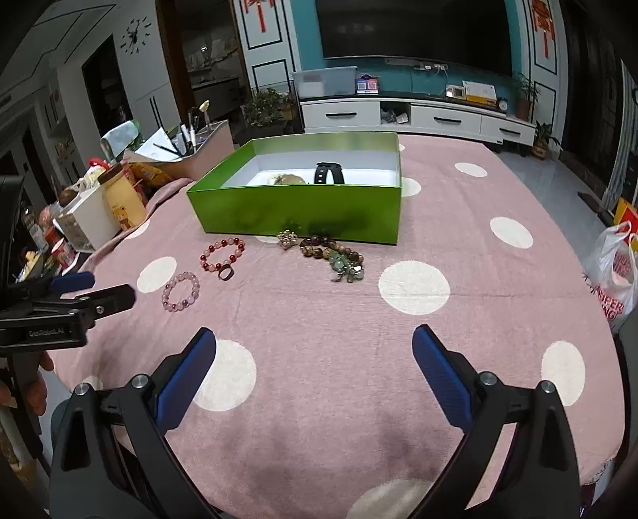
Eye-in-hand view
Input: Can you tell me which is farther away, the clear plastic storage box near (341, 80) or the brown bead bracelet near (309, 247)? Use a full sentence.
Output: Checking the clear plastic storage box near (341, 80) against the brown bead bracelet near (309, 247), the farther from the camera turns out to be the clear plastic storage box.
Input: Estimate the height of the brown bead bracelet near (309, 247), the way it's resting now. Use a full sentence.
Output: The brown bead bracelet near (309, 247) stands 0.019 m high.
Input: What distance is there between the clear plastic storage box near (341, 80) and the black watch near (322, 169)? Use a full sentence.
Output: The actual distance between the clear plastic storage box near (341, 80) and the black watch near (322, 169) is close to 1.708 m.
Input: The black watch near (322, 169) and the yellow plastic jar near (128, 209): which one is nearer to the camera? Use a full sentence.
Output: The nearer to the camera, of the black watch near (322, 169) and the yellow plastic jar near (128, 209), is the black watch.
